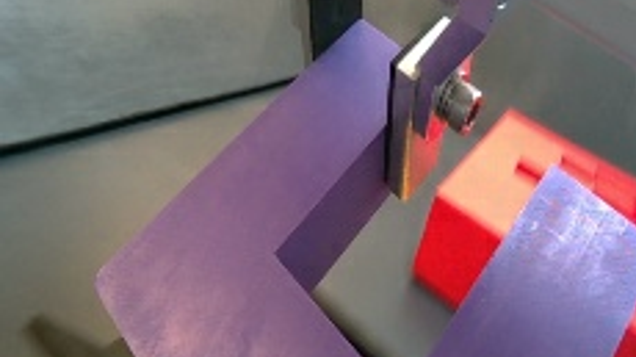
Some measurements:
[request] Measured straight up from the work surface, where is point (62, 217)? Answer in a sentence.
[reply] It's 0.0 cm up.
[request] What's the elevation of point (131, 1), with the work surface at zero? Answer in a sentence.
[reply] It's 5.6 cm up.
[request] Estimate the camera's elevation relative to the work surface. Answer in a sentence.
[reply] The camera is at 16.6 cm.
